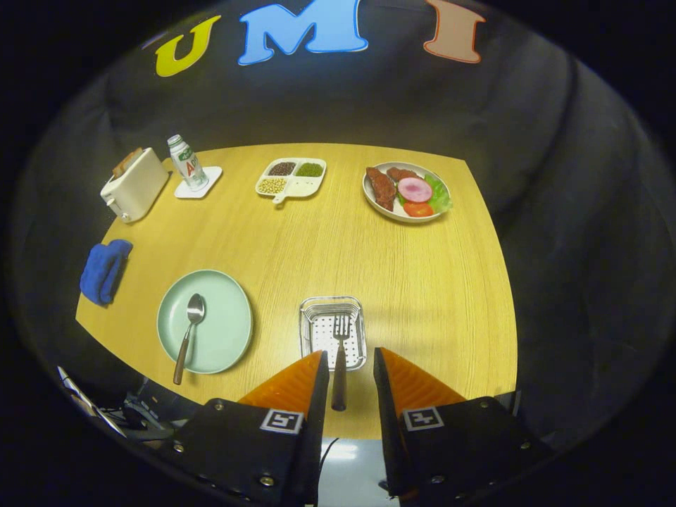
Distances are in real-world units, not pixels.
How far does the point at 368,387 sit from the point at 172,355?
0.325 m

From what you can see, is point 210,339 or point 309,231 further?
point 309,231

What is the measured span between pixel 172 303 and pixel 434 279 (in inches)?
18.54

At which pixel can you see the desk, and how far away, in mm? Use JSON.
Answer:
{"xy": [383, 274], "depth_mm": 372}

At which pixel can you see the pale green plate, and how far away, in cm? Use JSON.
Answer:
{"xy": [228, 309], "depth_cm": 33.9}

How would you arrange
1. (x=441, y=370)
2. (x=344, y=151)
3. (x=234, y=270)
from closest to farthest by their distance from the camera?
(x=441, y=370) → (x=234, y=270) → (x=344, y=151)

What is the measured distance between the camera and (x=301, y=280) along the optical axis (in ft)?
1.225

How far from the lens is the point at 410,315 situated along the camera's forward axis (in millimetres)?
328

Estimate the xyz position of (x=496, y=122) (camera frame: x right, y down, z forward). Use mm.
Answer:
(420, -416, 412)

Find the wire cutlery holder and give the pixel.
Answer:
(326, 331)

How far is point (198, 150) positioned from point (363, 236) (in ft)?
2.417

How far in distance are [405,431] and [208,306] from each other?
1.249 feet

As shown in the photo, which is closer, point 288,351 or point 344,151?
point 288,351

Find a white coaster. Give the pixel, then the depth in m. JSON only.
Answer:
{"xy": [213, 177], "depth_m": 0.548}

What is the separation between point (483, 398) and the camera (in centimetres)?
6.1

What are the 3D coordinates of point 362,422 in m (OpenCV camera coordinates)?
(0.031, 0.266, 0.235)

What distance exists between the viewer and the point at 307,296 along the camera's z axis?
1.170ft

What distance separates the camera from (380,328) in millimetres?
319

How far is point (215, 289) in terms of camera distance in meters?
0.358

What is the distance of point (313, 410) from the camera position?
0.075 m

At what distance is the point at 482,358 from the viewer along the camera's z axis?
0.272 m
